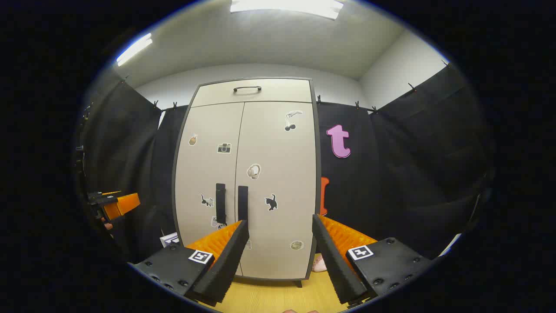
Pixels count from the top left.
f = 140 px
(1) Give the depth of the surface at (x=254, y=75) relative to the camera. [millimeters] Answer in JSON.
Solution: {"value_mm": 1550}
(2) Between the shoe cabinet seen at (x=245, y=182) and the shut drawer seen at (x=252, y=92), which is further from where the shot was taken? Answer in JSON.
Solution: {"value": "shut drawer"}
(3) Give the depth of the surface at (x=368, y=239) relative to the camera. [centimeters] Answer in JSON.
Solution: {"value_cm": 7.6}
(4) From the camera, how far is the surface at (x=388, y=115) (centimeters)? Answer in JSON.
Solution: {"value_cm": 80.6}
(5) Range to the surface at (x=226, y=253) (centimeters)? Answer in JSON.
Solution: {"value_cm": 7.6}
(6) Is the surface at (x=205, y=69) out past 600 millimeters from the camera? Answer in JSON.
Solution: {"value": true}
